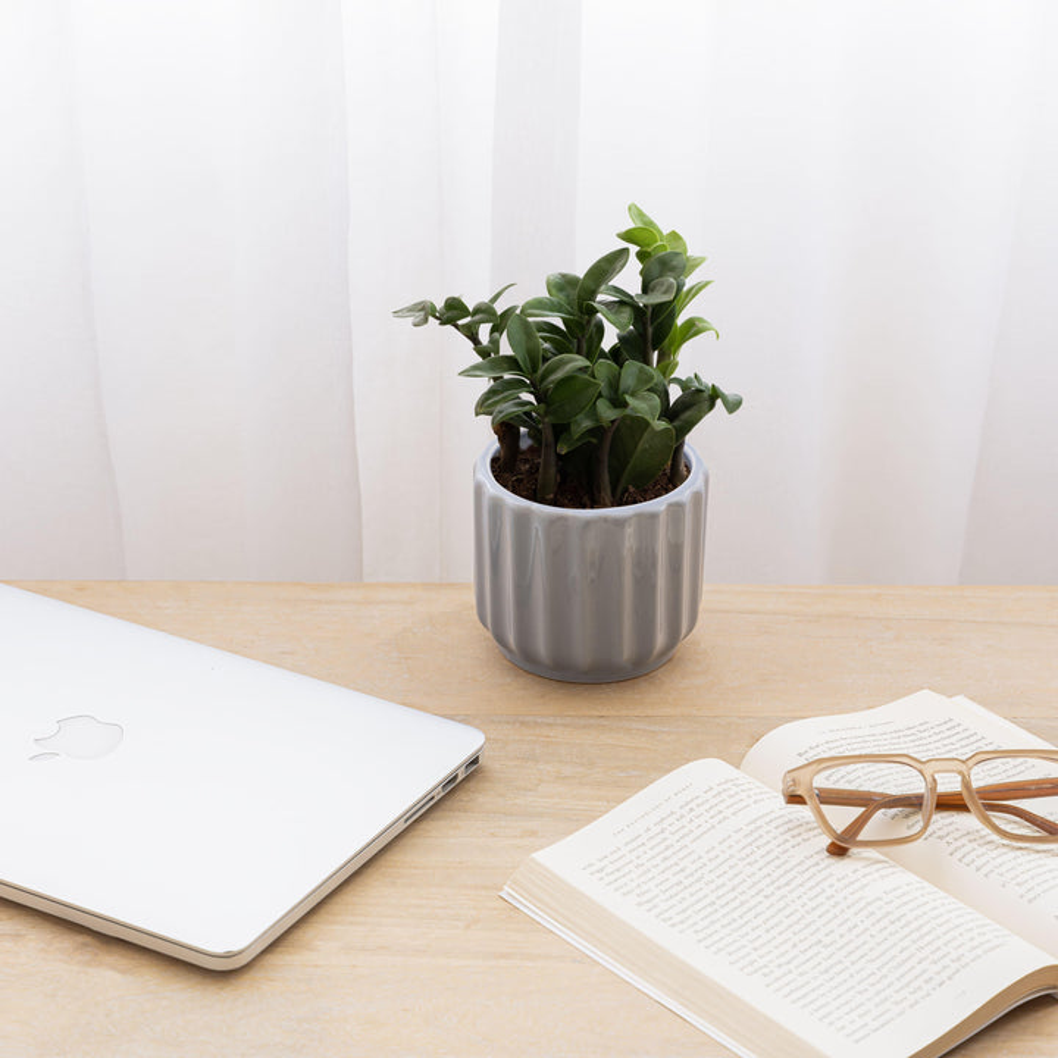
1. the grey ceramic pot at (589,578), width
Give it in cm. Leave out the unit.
13
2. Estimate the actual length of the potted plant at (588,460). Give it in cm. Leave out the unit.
26
